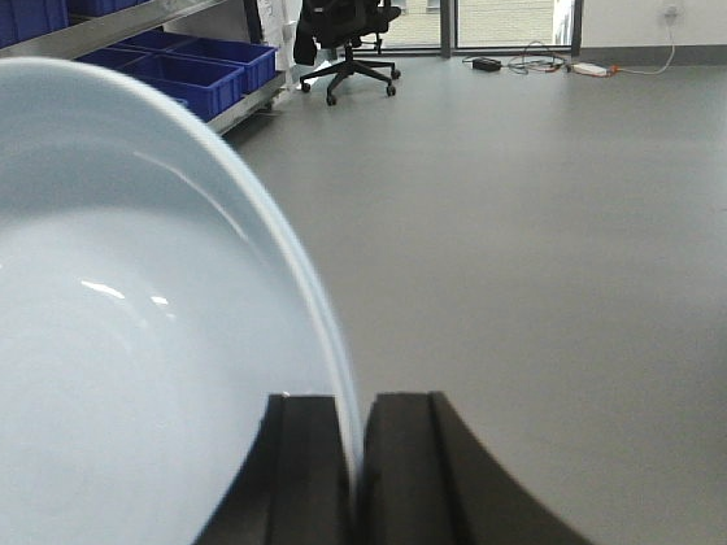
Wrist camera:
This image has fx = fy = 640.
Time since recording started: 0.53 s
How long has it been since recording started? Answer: It has been 0.53 s since recording started.
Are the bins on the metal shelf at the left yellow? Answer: No, they are blue.
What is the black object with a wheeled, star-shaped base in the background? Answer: It is an office chair.
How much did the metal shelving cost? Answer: I can't tell the shelving's cost from a photo.
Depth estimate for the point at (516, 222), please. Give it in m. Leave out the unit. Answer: 2.22
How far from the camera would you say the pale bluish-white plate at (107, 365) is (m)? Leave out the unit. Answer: 0.16
